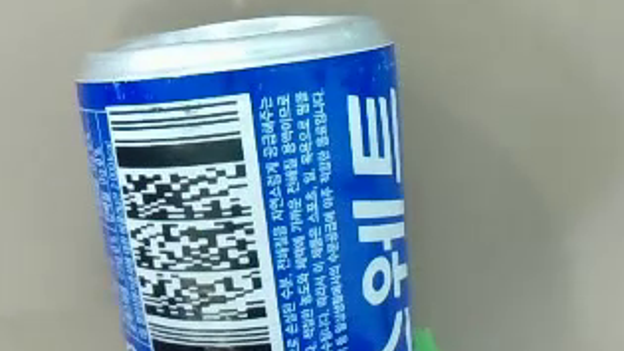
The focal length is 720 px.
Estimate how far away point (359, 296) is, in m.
0.108
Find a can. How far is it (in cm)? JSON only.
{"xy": [244, 137], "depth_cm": 9.8}
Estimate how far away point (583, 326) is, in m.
0.176
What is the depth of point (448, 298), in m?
0.171
